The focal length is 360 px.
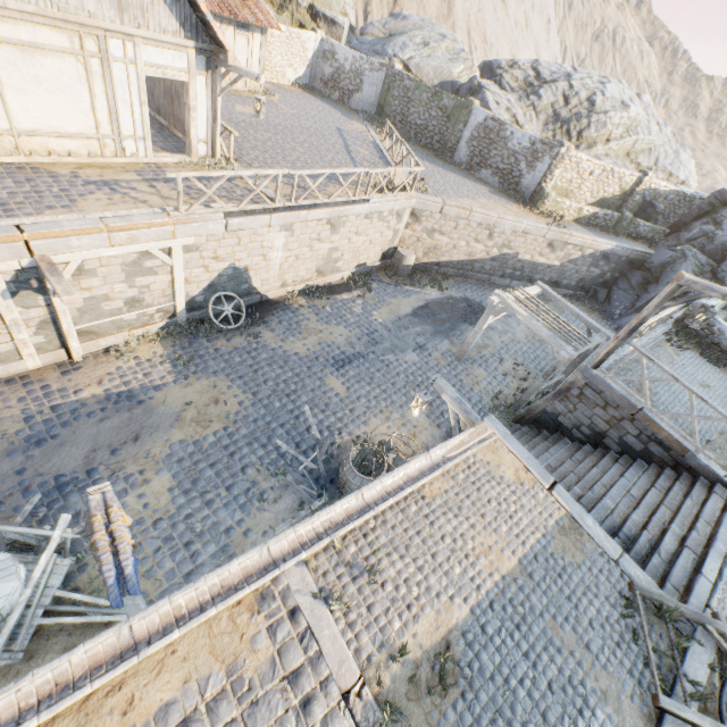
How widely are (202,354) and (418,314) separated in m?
8.81

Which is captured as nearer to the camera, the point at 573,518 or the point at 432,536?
the point at 432,536

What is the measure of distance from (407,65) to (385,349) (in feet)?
72.5

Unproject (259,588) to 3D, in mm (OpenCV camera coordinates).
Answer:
(-1224, 2656, 4281)

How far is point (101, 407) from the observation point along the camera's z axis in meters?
8.71

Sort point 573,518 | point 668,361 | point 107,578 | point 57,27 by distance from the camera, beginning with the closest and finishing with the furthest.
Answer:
point 107,578
point 573,518
point 57,27
point 668,361

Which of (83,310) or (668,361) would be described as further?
(668,361)

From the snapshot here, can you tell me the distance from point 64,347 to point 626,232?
28.0m

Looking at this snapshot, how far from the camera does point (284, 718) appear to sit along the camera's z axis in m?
3.60

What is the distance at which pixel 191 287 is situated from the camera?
35.2 ft

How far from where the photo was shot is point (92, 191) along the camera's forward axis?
358 inches

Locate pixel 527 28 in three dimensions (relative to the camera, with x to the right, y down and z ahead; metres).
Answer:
(27.45, -55.94, 60.78)

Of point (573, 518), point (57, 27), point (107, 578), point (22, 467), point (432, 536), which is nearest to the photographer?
point (107, 578)

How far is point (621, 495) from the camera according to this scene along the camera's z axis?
8492 mm

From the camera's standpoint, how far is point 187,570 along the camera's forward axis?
6.95 m

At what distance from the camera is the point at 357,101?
25.3 metres

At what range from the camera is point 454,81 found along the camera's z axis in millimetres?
24453

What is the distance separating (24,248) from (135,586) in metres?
7.05

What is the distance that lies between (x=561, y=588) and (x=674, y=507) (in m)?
4.65

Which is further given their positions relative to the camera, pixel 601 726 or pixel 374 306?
pixel 374 306

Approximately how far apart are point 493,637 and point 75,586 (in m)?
6.90

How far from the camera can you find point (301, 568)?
4.55m

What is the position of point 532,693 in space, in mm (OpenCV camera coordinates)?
(2023, 3957, 4359)
